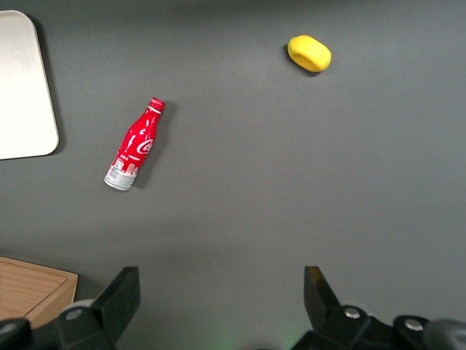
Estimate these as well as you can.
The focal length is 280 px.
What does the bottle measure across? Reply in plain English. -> I'd say 2.0 in.
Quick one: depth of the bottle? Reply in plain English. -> That's 21.0 in.
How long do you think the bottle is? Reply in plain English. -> close to 7.5 in
